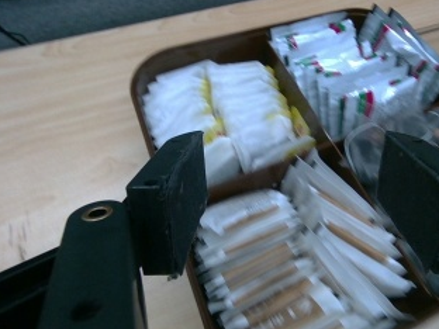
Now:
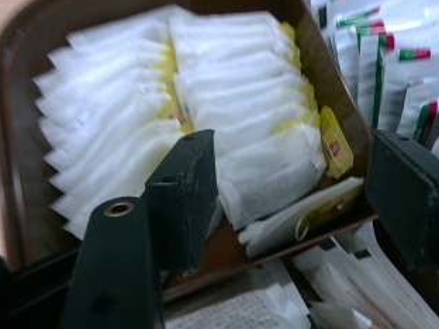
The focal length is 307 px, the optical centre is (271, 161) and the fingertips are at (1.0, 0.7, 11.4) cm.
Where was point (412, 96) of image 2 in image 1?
[332, 92]
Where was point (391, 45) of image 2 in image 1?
[321, 70]
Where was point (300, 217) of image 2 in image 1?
[281, 155]
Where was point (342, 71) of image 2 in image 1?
[300, 87]
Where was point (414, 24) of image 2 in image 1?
[335, 62]
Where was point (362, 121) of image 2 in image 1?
[314, 113]
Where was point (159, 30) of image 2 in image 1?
[201, 72]
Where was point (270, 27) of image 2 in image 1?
[259, 68]
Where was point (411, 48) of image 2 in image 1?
[331, 71]
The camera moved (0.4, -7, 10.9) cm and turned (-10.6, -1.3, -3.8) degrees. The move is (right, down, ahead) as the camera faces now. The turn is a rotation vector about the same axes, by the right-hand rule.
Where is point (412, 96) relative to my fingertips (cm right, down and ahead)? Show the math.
In image 1: (332, 92)
Lens distortion: small
Corrected for the turn = (332, 92) rotated by (10.6, 1.3, 3.8) degrees = (350, 33)
Disparity in y = 33 - 96 = -63 px
Pixels from centre = 33 - 161 = -128 px
Depth = (focal length × move down - pixels from centre × move ahead) / disparity = (307 × (-7) - (-128) × 10.9) / (-63) = (-2149 - (-1395.2)) / (-63) = -753.8 / (-63) = 12.0 cm
Right of the camera = (x - centre x) × depth / focal length = (412 - 271) × 12.0 / 307 = 5.5 cm
Down from the camera = (y - centre y) × depth / focal length = (96 - 161) × 12.0 / 307 = -2.5 cm
From the fingertips = (right, down, depth) - fingertips = (5.5, -2.5, 12.0) - (1.0, 0.7, 11.4) = (4.5, -3.2, 0.6) cm
Would the fingertips close on that exact spot? no
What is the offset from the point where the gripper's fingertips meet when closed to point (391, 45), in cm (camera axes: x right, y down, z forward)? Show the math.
In image 1: (321, 70)
Lens distortion: small
Corrected for the turn = (321, 70) rotated by (10.6, 1.3, 3.8) degrees = (341, 7)
Disparity in x = 341 - 391 = -50 px
Pixels from centre = 341 - 271 = 70 px
Depth = (focal length × move right - pixels from centre × move ahead) / disparity = (307 × 0.4 - 70 × 10.9) / (-50) = (122.8 - 763) / (-50) = -640.2 / (-50) = 12.8 cm
Right of the camera = (x - centre x) × depth / focal length = (391 - 271) × 12.8 / 307 = 5.0 cm
Down from the camera = (y - centre y) × depth / focal length = (45 - 161) × 12.8 / 307 = -4.8 cm
From the fingertips = (right, down, depth) - fingertips = (5.0, -4.8, 12.8) - (1.0, 0.7, 11.4) = (4.0, -5.5, 1.4) cm
Would the fingertips close on that exact spot? no
